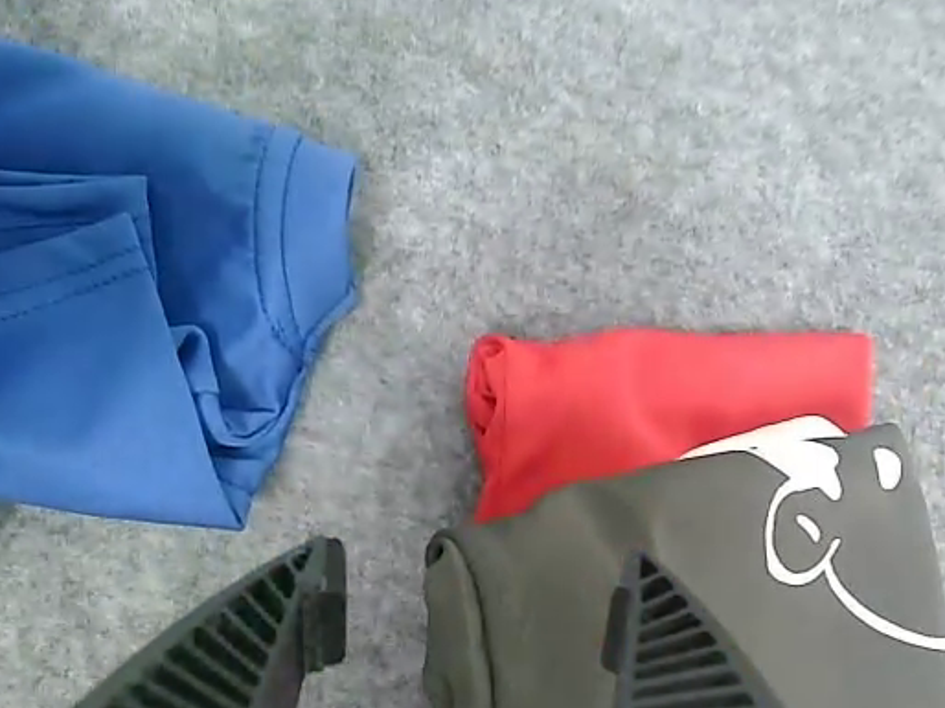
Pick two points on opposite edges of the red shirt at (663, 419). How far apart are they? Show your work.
Real span ≈ 13.8 cm
Endpoints: (470, 428), (872, 410)
Span in pixels = sqrt((872 - 470)^2 + (428 - 410)^2) = 402 px
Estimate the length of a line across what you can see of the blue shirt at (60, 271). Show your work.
Real span ≈ 12.1 cm
Endpoints: (30, 503), (87, 64)
Span in pixels = sqrt((87 - 30)^2 + (503 - 64)^2) = 443 px
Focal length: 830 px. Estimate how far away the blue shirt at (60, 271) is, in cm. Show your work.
Depth = focal length * real span / span in pixels = 830 * 12.1 / 443 = 22.7 cm
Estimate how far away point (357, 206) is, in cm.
26.3
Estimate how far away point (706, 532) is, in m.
0.21
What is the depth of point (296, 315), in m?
0.24
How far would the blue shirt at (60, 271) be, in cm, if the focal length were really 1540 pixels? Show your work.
Depth = focal length * real span / span in pixels = 1540 * 12.1 / 443 = 42.1 cm
